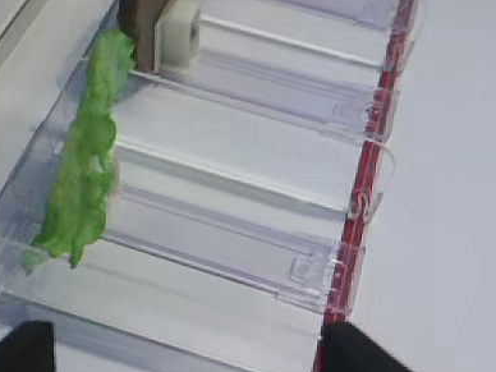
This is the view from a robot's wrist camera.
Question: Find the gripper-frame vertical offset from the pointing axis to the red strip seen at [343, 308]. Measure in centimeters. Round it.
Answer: 8 down

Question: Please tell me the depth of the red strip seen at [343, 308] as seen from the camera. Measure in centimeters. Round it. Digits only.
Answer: 31

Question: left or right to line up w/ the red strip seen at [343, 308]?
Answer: right

